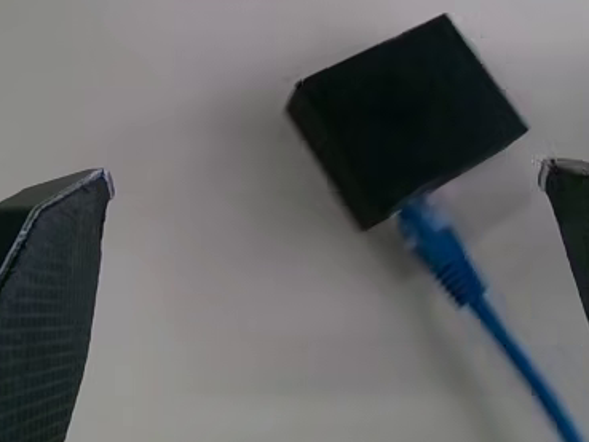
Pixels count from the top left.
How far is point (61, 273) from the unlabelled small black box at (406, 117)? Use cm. 12.6 centimetres.
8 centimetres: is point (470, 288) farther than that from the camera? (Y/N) Y.
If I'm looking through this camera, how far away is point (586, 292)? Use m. 0.092 metres.
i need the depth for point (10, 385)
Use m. 0.066 metres.
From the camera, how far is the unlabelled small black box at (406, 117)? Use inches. 7.2 inches.
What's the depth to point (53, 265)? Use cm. 7.7 centimetres.
